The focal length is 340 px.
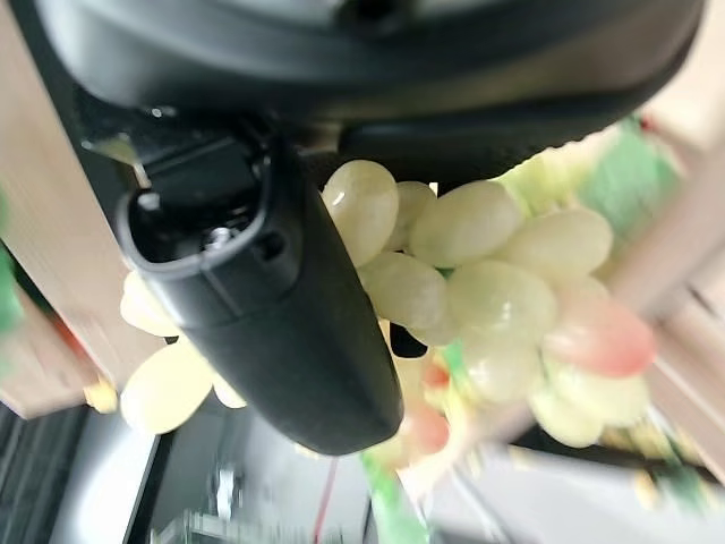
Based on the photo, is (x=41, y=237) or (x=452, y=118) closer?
(x=452, y=118)

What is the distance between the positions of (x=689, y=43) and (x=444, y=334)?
0.079 m

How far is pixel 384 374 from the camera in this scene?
78mm

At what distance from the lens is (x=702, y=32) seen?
15.6cm

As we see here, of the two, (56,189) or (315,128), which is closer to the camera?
(315,128)

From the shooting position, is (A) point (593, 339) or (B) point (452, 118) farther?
(A) point (593, 339)

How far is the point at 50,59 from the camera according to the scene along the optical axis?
136 millimetres

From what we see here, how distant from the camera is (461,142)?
2.27 inches

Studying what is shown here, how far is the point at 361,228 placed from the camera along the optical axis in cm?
8.4

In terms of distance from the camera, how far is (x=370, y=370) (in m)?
0.073

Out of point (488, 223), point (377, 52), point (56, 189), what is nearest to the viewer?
point (377, 52)

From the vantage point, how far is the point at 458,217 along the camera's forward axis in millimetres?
90

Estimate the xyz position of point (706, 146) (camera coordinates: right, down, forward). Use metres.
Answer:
(0.177, -0.069, 0.170)

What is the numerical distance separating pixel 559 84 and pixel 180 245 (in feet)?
0.199

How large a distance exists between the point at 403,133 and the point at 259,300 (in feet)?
0.116

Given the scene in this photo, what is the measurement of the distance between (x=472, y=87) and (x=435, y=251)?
5.3cm

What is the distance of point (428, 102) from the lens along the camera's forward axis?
49mm

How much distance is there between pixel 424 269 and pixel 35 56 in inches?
7.03

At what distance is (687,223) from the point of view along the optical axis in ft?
0.609

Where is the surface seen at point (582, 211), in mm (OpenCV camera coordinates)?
(63, -20, 96)

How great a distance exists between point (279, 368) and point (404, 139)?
4.5cm

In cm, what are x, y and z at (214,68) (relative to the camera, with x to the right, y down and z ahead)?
(-1.8, -2.6, 4.2)

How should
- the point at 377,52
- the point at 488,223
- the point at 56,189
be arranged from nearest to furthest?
the point at 377,52, the point at 488,223, the point at 56,189
